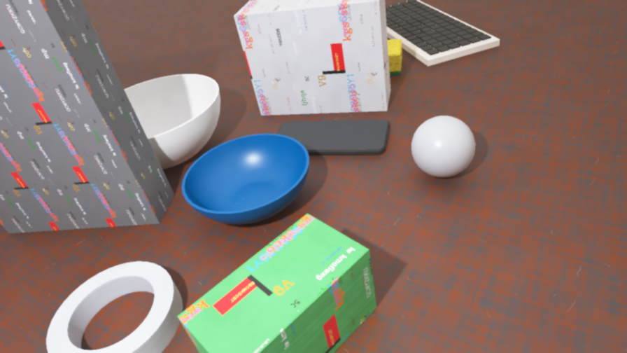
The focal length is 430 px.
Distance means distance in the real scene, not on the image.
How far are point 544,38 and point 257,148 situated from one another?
20.63 inches

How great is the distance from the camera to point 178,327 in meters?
0.38

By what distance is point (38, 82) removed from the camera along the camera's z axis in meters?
0.39

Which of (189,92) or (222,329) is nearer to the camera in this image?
(222,329)

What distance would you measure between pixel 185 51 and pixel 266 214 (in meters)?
0.67

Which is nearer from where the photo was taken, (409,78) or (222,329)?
(222,329)

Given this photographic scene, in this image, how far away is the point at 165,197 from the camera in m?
0.51

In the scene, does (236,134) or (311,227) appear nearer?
(311,227)

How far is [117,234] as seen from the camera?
1.621ft

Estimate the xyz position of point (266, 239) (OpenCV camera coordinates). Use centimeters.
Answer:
(-4.9, 6.6, 44.7)

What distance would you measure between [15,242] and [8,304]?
0.11 m

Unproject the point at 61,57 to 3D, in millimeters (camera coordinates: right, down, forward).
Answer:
(-221, -105, 374)

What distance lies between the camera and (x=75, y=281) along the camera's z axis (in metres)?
0.45

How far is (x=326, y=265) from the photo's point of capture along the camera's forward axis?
0.31 m

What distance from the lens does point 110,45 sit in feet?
3.63

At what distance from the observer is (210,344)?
274 mm

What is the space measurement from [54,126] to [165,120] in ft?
0.81

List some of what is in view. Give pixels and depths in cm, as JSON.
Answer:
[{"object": "ball", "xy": [443, 146], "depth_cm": 43.4}, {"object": "keyboard", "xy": [434, 33], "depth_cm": 76.3}, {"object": "phone", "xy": [339, 136], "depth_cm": 56.3}]
